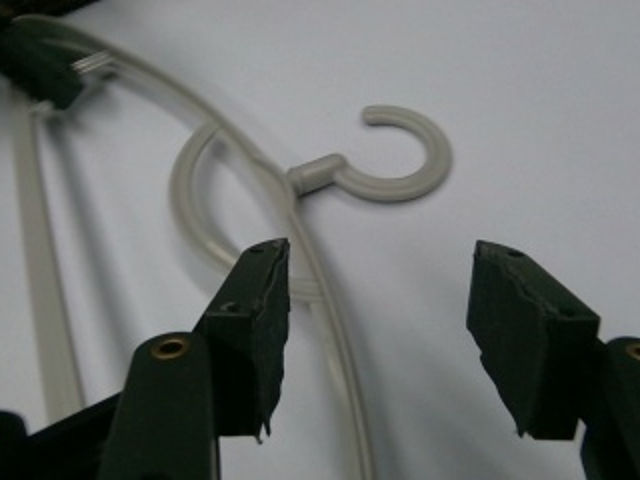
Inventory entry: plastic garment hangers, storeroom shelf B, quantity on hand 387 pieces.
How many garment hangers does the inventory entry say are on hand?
387 pieces
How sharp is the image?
Somewhat soft and slightly blurry
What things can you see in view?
A grey plastic hanger on a white surface, your two dark gripper jaws, and a dark green object with metal prongs or clips at the upper left.
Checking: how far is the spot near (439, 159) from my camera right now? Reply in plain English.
The spot near (439, 159) sits about 208 millimeters away.
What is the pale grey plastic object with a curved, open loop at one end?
It is a plastic clothes hanger.
